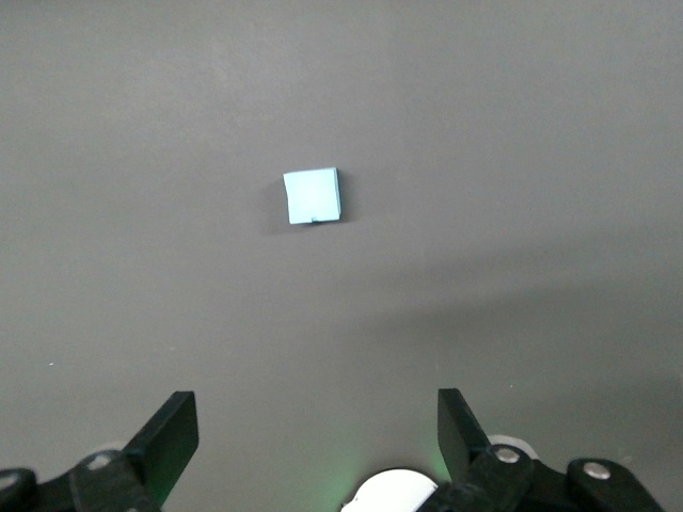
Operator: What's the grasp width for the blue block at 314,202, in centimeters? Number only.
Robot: 6.0
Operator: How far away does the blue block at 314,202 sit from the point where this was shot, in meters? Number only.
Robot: 0.497
